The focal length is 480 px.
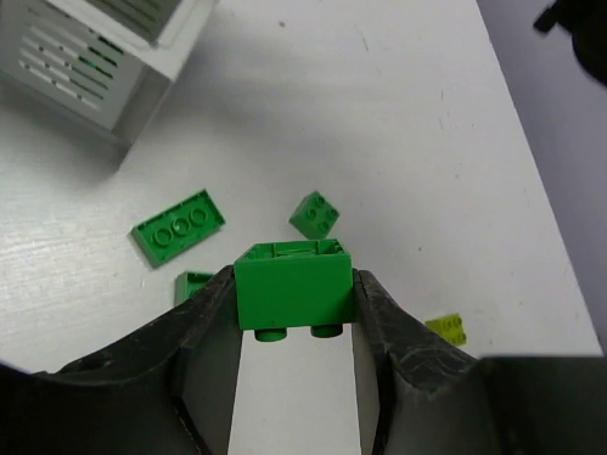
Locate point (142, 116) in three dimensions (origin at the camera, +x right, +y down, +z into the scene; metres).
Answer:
(-0.098, -0.068, 0.292)

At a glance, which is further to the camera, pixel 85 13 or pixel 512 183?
pixel 512 183

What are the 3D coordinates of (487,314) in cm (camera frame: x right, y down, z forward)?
(20.9, 9.9, 53.5)

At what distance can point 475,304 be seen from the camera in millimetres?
529

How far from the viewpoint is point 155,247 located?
343 millimetres

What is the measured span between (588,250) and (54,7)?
717mm

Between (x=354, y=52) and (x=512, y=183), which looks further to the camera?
(x=512, y=183)

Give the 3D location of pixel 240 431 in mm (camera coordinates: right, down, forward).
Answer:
(-46, 149, 350)

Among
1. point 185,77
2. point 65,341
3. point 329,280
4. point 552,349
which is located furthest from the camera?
point 552,349

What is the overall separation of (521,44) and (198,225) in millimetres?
618

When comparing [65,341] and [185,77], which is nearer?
[65,341]

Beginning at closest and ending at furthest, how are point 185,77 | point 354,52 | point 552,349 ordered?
1. point 185,77
2. point 354,52
3. point 552,349

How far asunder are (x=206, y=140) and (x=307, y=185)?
0.101m

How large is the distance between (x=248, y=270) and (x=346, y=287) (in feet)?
0.088

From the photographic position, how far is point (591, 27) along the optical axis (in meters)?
0.213

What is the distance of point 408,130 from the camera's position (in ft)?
1.785

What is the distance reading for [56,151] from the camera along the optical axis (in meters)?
0.331

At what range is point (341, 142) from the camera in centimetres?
48.0

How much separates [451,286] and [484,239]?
9.3 centimetres

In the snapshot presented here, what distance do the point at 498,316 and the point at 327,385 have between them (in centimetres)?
25.3

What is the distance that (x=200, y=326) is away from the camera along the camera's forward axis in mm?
96

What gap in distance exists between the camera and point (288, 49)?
0.475 m

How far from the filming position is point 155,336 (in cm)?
9.0
